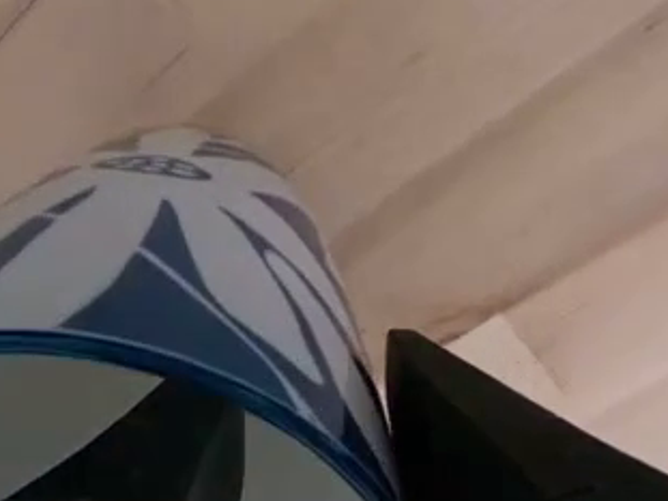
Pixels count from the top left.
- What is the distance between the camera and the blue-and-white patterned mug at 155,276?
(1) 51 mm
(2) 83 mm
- 2
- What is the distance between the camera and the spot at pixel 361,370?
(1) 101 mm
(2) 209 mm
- 1
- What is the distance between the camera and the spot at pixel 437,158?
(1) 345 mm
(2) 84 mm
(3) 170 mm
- 3
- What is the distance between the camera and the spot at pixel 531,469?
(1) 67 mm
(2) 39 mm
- 1
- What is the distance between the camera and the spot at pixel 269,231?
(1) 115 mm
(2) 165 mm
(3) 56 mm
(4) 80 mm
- 1
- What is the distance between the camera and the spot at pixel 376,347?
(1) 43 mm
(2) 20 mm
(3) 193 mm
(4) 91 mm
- 3
